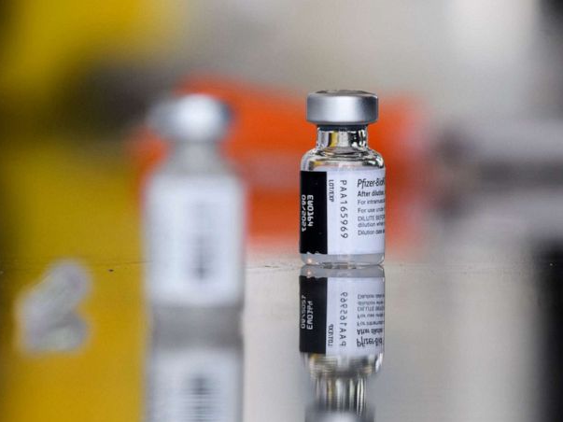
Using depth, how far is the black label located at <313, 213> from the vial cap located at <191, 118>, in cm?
5.8 cm
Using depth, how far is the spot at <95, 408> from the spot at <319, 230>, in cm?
11.0 cm
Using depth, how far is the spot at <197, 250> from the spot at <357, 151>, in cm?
6.0 cm
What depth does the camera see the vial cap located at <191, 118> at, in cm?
34.0 cm, roughly.
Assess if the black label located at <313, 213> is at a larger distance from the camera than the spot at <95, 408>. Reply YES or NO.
YES.
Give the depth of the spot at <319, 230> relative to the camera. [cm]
Its depth is about 39.5 cm.
